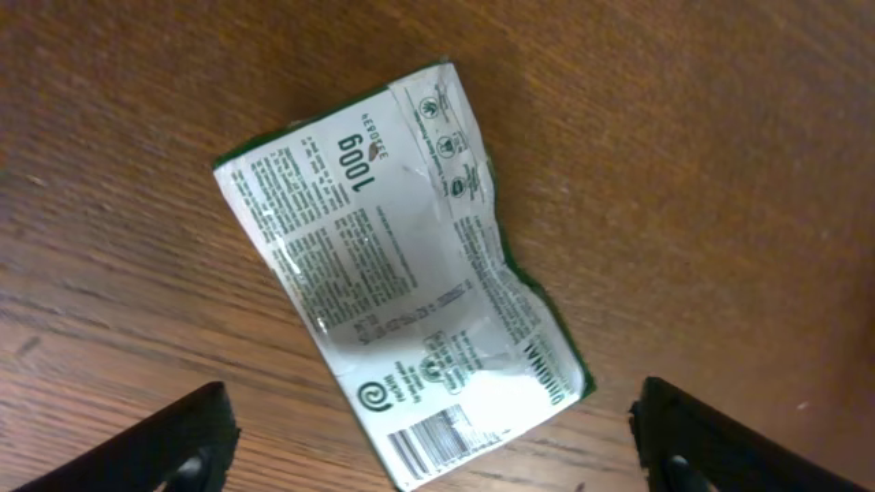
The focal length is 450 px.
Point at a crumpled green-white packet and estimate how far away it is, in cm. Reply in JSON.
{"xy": [397, 274], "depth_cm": 9.2}
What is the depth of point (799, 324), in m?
0.156
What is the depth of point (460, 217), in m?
0.096
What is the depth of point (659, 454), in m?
0.085
